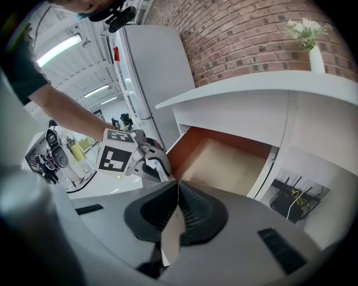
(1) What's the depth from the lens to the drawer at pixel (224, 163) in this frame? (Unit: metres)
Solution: 0.263 metres.
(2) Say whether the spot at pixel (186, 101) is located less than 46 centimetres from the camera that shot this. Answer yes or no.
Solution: Yes.
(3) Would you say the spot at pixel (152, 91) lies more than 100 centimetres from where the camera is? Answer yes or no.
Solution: No.
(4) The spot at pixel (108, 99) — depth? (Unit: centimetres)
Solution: The camera is 384.6 centimetres from the spot at pixel (108, 99).
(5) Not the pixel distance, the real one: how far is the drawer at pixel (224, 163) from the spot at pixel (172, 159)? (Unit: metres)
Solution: My estimate is 0.200 metres.
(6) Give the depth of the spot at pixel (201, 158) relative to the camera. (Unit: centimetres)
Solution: Roughly 33.4 centimetres from the viewpoint.
